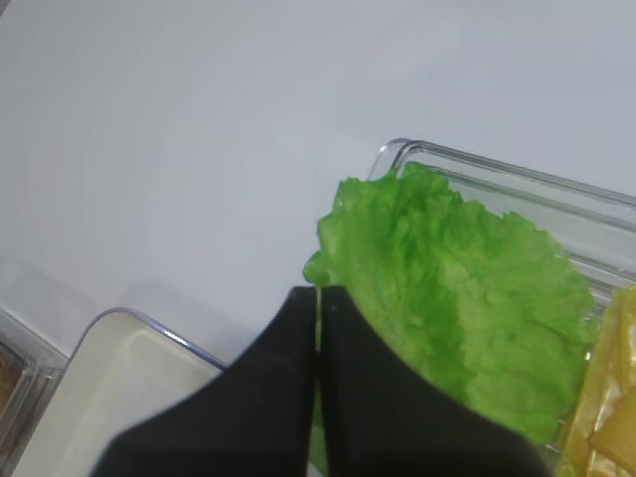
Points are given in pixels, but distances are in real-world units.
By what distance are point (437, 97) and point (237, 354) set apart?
20.0cm

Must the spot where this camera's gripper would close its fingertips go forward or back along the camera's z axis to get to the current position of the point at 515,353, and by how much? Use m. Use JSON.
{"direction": "forward", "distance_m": 0.085}

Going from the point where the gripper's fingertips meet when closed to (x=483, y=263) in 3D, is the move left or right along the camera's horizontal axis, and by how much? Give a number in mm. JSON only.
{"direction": "right", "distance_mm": 74}

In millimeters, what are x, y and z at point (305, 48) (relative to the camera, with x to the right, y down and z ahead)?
(-11, -130, 360)

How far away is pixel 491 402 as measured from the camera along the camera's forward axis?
0.204 m

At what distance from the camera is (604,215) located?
0.677 ft

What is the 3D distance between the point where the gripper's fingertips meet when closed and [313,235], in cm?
18.2

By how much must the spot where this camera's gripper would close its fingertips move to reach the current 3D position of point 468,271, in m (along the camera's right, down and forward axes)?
(0.067, -0.003, 0.097)

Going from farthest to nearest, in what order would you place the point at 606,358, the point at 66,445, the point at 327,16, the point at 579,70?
1. the point at 327,16
2. the point at 66,445
3. the point at 579,70
4. the point at 606,358

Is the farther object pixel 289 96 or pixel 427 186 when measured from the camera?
pixel 289 96

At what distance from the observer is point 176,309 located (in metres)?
0.327

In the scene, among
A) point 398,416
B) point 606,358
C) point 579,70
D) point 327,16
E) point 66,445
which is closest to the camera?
point 398,416

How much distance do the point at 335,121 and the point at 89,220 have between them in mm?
216

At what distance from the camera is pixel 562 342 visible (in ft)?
0.667

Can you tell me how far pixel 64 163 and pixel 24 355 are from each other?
18.7 centimetres

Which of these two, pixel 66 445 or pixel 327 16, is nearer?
pixel 66 445

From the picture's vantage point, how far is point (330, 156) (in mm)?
319

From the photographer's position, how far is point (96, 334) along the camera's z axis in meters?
0.320

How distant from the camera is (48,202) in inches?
16.56

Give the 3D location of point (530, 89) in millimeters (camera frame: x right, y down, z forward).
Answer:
(119, -76, 279)

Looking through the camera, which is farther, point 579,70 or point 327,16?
point 327,16

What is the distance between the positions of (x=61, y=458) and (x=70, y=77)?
1.113ft

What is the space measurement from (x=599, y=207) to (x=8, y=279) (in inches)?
16.97

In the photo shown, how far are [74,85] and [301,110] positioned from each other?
0.257 meters

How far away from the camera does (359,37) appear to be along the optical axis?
343 mm

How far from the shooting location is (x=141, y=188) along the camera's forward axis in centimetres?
38.0

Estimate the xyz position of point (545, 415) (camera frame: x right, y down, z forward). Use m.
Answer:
(0.091, 0.078, 0.198)
